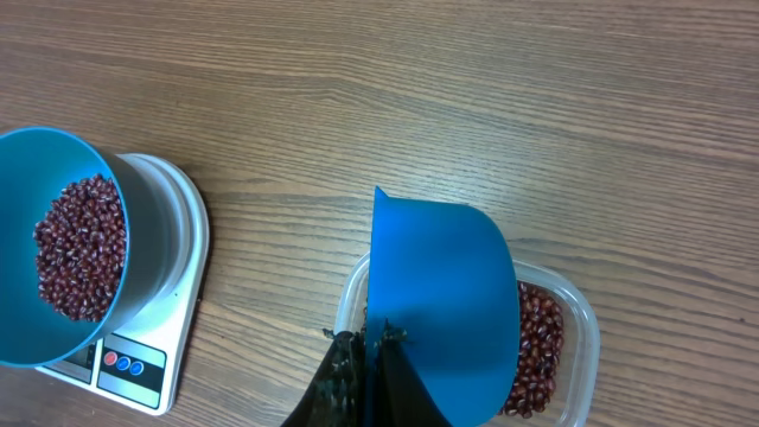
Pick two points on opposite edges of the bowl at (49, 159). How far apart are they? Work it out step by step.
True size ≈ 15.7 cm
Opposite edges: (85, 142), (85, 344)
Apparent size = 344 − 142 = 202 px
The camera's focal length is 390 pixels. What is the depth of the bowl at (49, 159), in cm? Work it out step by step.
Depth = focal length × true size ÷ apparent size = 390 × 15.7 ÷ 202 = 30.3 cm
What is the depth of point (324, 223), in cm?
33.7
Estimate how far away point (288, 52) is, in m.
0.356
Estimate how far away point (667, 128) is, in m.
0.293
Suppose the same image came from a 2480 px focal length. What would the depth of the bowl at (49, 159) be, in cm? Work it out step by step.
Depth = focal length × true size ÷ apparent size = 2480 × 15.7 ÷ 202 = 192.8 cm
